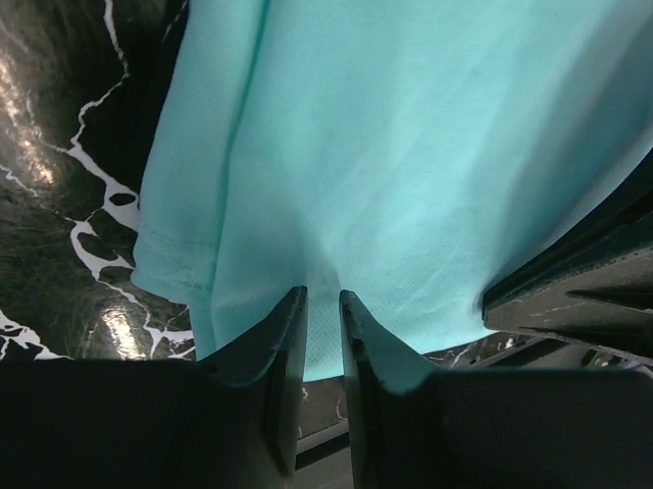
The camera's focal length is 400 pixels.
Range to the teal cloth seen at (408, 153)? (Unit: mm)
about 140mm
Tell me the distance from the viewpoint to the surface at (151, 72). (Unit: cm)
about 11.0cm
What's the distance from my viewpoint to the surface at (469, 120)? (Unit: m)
about 0.142m
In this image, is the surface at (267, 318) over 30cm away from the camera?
no
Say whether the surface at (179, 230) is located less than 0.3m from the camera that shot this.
yes
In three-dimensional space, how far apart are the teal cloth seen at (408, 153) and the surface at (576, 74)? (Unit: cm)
about 7.2cm
